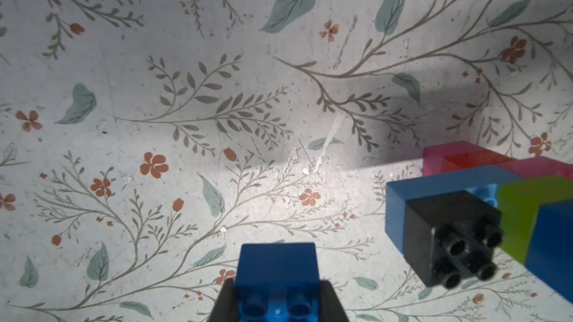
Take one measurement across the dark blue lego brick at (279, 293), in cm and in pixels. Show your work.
Actual span ≈ 3.0 cm
Edge pixels: (235, 294), (318, 293)
Apparent span = √((318 - 235)² + (294 - 293)²) = 83 px
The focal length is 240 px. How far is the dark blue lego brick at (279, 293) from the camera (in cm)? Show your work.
Depth = focal length × actual span / apparent span = 240 × 3.0 / 83 = 8.7 cm
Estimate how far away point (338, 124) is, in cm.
15.9
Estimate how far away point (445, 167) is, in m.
0.15
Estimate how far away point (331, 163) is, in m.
0.17
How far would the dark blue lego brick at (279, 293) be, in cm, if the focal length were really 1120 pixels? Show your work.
Depth = focal length × actual span / apparent span = 1120 × 3.0 / 83 = 40.5 cm
